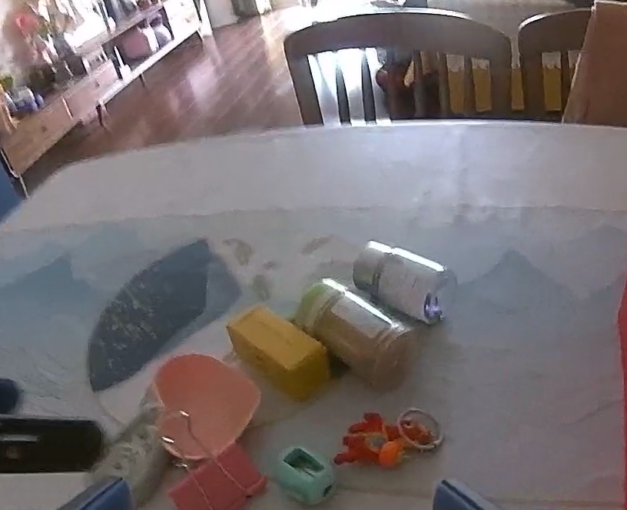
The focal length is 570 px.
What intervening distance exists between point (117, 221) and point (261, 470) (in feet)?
1.280

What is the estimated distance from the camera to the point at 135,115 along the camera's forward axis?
135.90 inches

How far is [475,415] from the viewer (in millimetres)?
331

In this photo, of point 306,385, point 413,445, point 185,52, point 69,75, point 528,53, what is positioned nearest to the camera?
point 413,445

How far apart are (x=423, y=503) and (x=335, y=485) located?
53mm

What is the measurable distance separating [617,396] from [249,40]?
441.5cm

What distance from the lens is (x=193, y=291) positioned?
486 millimetres

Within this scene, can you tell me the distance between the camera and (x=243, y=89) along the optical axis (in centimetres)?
336.0

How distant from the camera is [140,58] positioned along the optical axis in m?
3.758

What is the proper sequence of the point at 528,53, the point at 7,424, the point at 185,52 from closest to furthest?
the point at 7,424 < the point at 528,53 < the point at 185,52

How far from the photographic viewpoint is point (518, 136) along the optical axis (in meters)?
0.596

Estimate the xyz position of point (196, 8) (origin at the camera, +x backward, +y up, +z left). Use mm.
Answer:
(-4436, 2086, 934)

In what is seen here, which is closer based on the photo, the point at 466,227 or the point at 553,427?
the point at 553,427

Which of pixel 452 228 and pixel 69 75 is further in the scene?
pixel 69 75

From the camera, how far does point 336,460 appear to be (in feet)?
1.019

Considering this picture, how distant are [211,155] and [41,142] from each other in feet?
8.098

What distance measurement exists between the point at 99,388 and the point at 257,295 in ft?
0.480

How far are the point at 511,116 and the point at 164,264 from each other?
71.9 cm

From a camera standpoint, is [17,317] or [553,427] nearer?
[553,427]

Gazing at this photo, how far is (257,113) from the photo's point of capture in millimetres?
2989

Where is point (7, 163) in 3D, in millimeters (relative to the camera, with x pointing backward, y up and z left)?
(-2508, 499, 1472)

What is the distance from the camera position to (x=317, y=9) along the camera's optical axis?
346.3 centimetres

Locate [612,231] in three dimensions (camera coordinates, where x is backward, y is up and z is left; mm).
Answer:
(-445, 28, -254)
